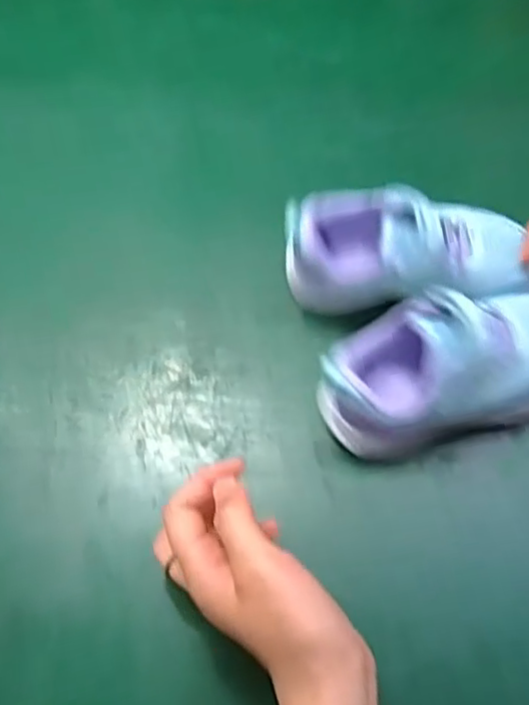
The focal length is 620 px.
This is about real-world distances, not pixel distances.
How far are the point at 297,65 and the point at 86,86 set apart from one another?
20.2 centimetres

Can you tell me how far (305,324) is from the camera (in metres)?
0.446

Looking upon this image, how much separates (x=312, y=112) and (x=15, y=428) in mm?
365

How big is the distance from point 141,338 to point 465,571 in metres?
0.260

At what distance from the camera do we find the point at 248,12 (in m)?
0.603

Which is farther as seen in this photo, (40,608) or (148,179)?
(148,179)

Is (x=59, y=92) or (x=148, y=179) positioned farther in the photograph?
(x=59, y=92)

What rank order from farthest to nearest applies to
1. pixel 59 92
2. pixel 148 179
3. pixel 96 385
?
1. pixel 59 92
2. pixel 148 179
3. pixel 96 385

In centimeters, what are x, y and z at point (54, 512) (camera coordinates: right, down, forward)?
(-13.0, 9.9, 39.1)

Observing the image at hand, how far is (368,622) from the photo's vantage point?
361mm

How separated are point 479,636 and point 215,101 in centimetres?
46.4

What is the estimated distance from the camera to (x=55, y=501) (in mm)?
394

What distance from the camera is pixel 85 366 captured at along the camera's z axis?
17.39 inches

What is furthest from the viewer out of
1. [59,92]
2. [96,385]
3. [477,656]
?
[59,92]

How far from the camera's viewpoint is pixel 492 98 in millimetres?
548

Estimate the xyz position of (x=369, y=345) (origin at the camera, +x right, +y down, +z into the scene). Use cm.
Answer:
(6.3, -0.4, 37.9)

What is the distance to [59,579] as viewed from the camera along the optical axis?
371 mm

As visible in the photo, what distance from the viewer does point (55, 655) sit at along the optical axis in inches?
13.83

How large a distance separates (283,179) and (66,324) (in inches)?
8.48

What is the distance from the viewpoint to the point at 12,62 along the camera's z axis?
1.977 feet

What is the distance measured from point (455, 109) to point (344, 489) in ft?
1.167

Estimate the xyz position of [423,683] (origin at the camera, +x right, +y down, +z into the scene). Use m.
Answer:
(0.086, 0.179, 0.348)

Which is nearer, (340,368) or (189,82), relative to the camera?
(340,368)
